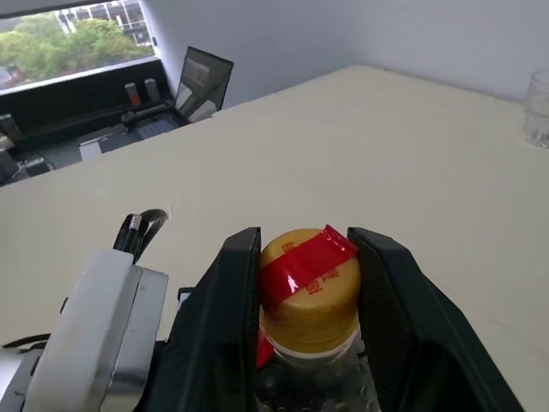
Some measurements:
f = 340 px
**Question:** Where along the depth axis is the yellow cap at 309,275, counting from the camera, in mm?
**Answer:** 81 millimeters

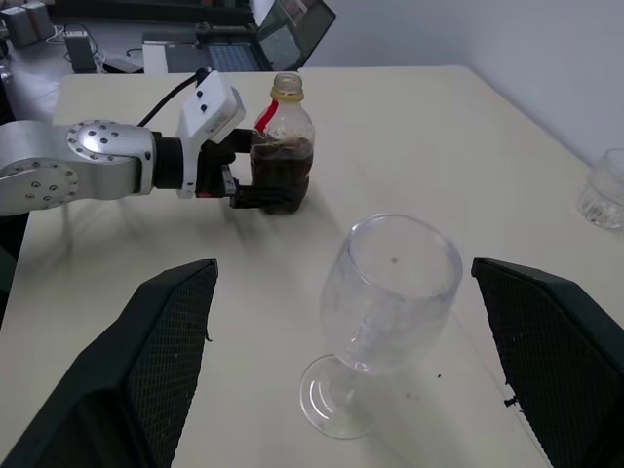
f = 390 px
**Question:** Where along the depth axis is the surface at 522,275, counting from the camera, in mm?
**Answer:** 81 millimeters

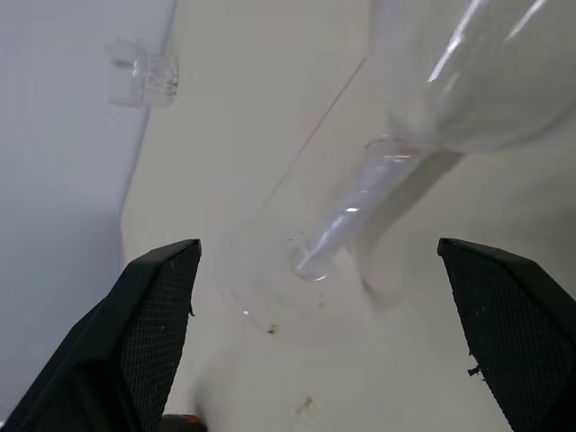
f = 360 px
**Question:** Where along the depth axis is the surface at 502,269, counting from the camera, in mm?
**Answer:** 74 millimeters

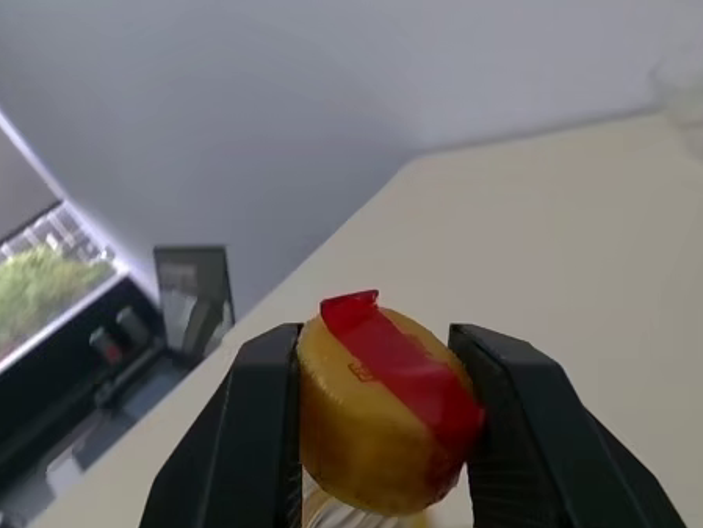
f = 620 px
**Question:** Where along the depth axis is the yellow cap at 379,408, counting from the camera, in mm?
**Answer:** 77 millimeters

